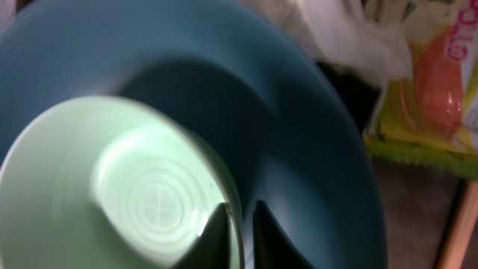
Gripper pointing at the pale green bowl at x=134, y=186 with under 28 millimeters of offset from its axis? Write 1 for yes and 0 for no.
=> 0
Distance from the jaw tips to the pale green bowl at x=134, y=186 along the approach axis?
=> 1.7 inches
